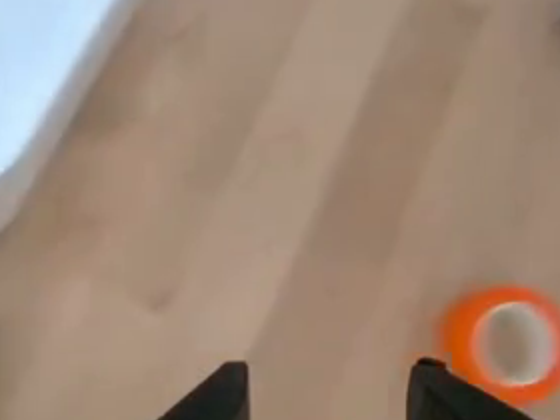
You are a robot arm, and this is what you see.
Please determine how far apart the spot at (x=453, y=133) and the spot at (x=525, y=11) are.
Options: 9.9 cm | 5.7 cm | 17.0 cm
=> 9.9 cm
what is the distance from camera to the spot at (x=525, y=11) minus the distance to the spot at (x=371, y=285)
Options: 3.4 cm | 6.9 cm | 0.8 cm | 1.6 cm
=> 6.9 cm
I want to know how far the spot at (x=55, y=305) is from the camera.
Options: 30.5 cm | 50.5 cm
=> 30.5 cm
